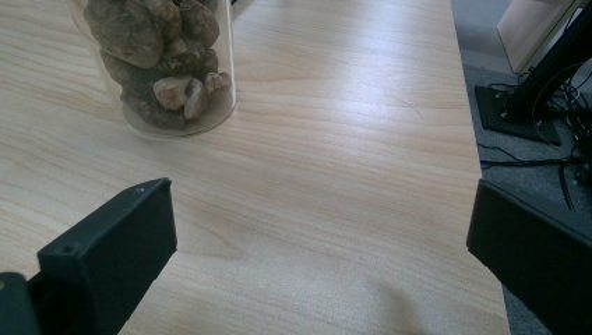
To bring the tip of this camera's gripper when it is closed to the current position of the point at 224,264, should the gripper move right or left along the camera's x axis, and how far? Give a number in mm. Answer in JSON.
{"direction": "left", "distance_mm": 36}

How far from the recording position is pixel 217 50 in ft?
0.460

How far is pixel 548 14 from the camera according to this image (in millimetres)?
1448

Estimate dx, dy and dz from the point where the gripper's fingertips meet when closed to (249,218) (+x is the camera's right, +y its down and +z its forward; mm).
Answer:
(-28, 15, 17)

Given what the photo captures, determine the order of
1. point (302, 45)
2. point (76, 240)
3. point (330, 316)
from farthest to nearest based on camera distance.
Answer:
point (302, 45), point (330, 316), point (76, 240)

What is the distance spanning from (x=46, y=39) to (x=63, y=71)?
1.73 inches

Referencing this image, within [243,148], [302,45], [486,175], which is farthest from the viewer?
[486,175]

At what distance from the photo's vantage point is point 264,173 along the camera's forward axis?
14.6 cm

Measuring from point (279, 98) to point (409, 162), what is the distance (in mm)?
84

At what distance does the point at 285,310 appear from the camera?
0.351ft

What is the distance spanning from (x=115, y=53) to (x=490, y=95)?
160.9 centimetres

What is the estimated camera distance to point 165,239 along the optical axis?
3.20 inches

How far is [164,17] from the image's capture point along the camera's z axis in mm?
116

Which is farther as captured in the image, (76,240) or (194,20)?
(194,20)

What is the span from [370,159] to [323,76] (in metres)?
0.076

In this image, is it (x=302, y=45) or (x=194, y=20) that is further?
(x=302, y=45)

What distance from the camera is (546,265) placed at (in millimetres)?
68

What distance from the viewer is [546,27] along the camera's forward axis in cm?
143.1

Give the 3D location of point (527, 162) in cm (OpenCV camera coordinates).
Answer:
(88.4, -1.7, 114.8)

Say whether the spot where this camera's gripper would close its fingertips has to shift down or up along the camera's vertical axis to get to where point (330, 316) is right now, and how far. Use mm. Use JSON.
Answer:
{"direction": "down", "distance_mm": 46}

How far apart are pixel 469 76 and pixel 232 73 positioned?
169.2 centimetres

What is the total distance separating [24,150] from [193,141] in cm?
7.8

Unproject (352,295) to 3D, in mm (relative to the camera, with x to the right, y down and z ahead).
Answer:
(21, 48, 112)

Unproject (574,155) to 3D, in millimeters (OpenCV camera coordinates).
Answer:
(1077, -44, 1163)

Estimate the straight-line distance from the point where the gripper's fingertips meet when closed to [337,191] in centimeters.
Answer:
3.2

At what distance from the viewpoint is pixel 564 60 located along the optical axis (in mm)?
1069
